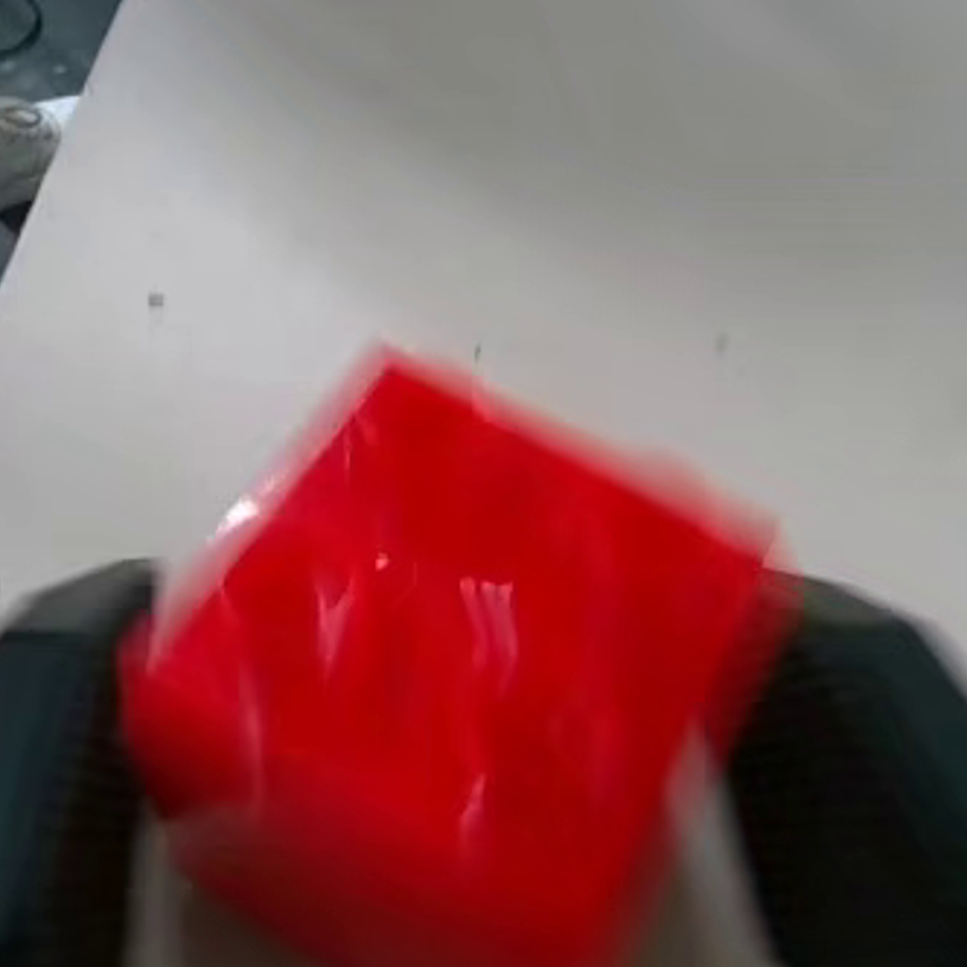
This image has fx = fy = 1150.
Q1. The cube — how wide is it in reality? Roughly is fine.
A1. approx. 3 centimetres

